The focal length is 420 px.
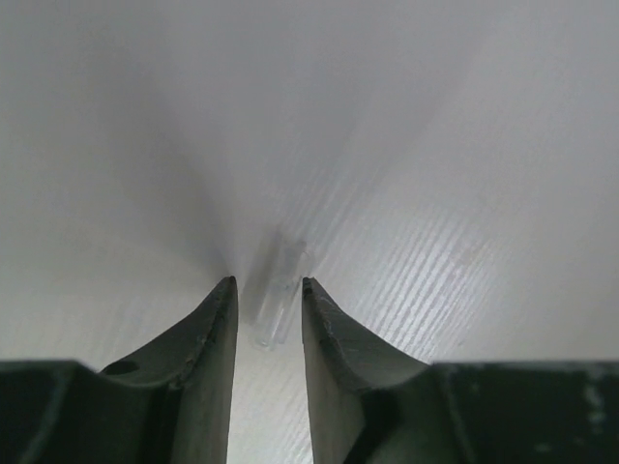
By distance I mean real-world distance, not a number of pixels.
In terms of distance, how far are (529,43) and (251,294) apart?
0.409 feet

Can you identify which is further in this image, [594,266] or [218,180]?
[594,266]

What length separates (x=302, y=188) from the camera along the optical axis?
14.0 cm

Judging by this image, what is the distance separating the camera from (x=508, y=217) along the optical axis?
0.17 m

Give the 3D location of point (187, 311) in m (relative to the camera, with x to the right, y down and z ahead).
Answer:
(-0.045, 0.029, 0.149)

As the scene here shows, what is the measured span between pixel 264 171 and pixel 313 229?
28 mm

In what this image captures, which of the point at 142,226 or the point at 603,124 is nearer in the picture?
the point at 142,226

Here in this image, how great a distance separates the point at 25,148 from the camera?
0.11 m

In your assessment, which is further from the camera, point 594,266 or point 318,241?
point 594,266

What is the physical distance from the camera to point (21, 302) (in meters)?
0.13

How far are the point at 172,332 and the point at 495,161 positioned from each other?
0.12 meters

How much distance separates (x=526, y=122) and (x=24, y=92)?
6.27 inches

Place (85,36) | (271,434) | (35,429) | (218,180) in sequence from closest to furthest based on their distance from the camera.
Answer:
(35,429) < (85,36) < (218,180) < (271,434)

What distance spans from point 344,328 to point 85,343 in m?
0.10

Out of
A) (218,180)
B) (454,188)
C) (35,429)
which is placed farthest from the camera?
(454,188)

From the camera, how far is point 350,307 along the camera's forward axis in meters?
0.17

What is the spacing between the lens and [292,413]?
7.30 inches

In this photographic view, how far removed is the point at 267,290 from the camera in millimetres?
154

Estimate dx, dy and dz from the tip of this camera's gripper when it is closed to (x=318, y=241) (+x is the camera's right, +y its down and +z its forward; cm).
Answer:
(1.8, -1.5, 0.2)

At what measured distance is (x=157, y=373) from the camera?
0.07m

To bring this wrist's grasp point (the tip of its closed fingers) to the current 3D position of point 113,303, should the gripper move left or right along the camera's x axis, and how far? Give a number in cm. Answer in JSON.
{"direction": "left", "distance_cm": 5.4}

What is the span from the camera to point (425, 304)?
176 mm

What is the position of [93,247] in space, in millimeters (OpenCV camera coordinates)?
(-71, 5, 130)

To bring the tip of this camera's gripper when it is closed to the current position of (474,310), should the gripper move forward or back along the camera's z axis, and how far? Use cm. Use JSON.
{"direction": "forward", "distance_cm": 3.6}

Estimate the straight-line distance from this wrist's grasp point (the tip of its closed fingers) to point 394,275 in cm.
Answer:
5.0

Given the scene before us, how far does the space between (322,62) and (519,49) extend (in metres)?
0.07

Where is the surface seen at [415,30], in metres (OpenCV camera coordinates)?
(0.031, -0.060, 0.127)
